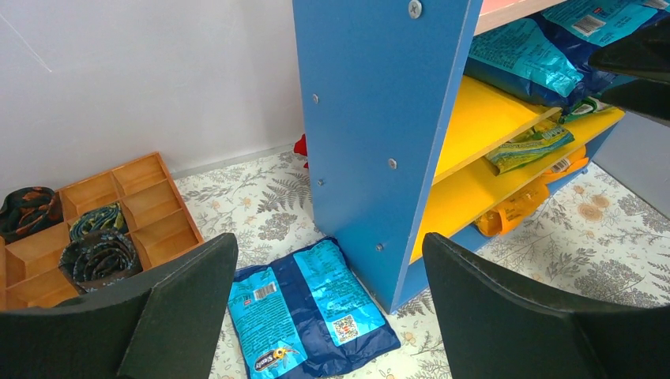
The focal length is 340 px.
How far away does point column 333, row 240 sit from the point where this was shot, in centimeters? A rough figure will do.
53 centimeters
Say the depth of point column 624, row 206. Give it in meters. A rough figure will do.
0.61 meters
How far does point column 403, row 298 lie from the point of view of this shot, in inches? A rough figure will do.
19 inches
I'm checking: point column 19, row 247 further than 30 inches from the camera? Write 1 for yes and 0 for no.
0
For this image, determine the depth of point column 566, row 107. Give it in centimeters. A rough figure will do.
34 centimeters
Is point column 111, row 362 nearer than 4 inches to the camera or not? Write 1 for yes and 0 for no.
1
